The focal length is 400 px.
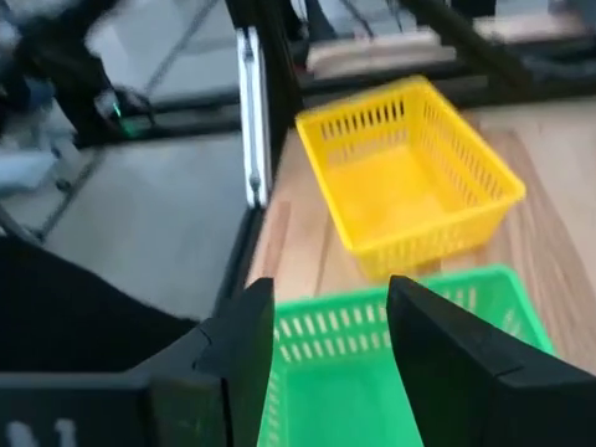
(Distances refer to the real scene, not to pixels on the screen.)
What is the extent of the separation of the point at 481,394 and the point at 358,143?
1.146 ft

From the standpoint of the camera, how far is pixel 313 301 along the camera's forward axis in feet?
0.794

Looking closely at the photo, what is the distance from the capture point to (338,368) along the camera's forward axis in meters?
0.255

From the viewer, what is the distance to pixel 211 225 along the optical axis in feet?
4.245

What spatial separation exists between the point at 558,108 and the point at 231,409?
0.417 m

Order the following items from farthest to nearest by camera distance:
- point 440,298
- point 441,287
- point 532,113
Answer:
point 532,113, point 441,287, point 440,298

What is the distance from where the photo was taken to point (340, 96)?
0.477 meters

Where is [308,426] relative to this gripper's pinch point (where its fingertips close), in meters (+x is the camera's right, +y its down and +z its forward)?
(-0.003, 0.101, 0.126)

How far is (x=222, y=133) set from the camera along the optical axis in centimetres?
51.3

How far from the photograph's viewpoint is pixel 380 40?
0.535m

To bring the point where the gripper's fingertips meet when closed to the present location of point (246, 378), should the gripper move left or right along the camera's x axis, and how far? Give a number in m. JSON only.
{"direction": "left", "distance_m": 0.018}

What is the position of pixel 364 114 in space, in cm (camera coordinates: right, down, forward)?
(6.2, -10.2, 37.9)

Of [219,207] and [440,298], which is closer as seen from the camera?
[440,298]

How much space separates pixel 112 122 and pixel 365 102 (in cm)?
36.0

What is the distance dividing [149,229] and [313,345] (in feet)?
3.985

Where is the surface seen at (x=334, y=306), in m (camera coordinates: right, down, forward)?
(0.022, 0.050, 0.242)

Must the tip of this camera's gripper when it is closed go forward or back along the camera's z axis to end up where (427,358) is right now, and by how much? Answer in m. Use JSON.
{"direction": "back", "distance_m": 0.030}

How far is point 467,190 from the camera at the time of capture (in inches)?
12.35

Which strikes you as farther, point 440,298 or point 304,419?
point 304,419

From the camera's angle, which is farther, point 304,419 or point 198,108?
point 198,108

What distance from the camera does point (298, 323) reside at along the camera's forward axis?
0.815 feet

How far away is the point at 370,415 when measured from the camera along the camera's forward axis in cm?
23.1

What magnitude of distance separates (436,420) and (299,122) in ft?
1.051

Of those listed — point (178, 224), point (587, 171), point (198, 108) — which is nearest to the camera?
point (587, 171)

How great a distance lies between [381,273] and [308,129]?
161 millimetres

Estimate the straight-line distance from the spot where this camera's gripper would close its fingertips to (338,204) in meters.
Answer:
0.257

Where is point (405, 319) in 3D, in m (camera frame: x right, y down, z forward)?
(0.024, 0.022, 0.091)
